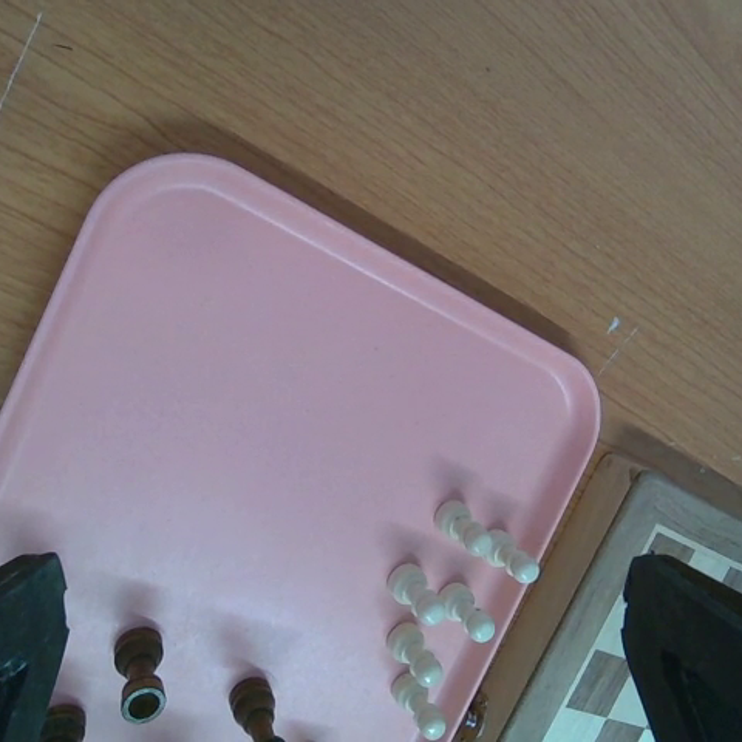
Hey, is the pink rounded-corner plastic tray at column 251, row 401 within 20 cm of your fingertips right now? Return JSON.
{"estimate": true}
